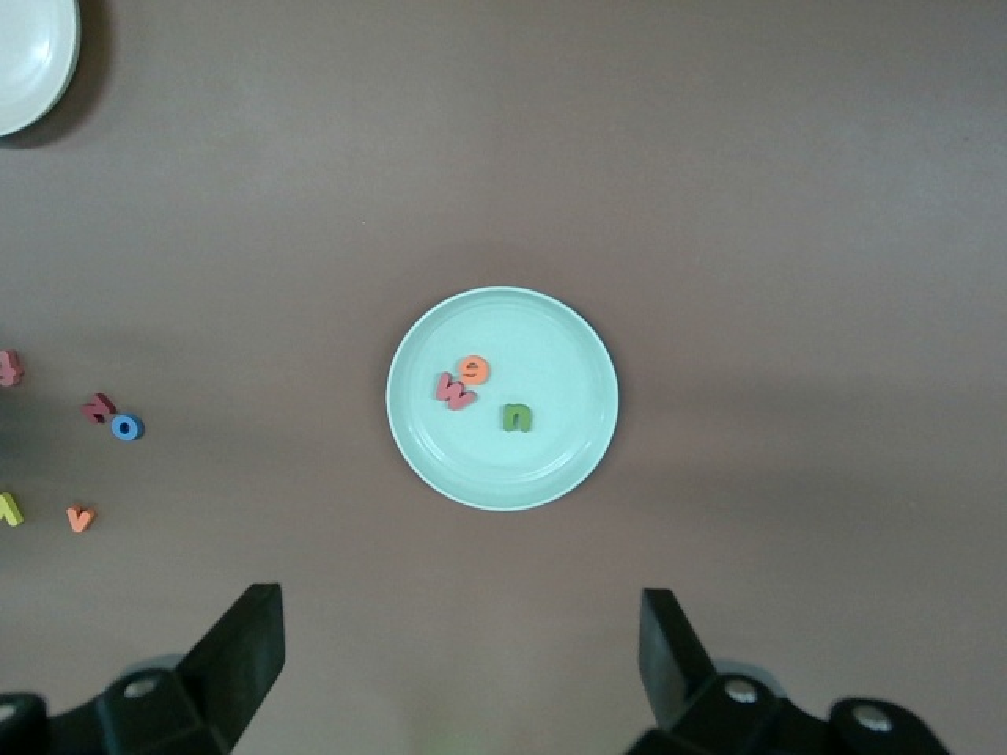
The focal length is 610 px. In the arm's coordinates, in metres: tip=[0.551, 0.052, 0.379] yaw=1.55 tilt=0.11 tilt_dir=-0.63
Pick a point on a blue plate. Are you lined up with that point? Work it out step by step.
Blue plate: pixel (551, 362)
Going straight down, the gripper lands at: (517, 360)
Error right in the picture: about 0.029 m
Error up in the picture: about -0.001 m
Picture right, in the arm's axes = (cos(yaw), sin(yaw)) = (cos(1.55), sin(1.55)) = (0.021, 1.000)
Picture up, in the arm's axes = (-sin(yaw), cos(yaw)) = (-1.000, 0.021)
Move = error right * picture right + error up * picture up = 0.029 * (0.021, 1.000) + (-0.001) * (-1.000, 0.021) = (0.002, 0.029) m
New position = tip + move = (0.551, 0.052) + (0.002, 0.029) = (0.553, 0.081) m
Length of the move = sqrt(0.002^2 + 0.029^2) = 0.029 m
Lined up (within 0.02 m)? 0.029 >= 0.02, so no
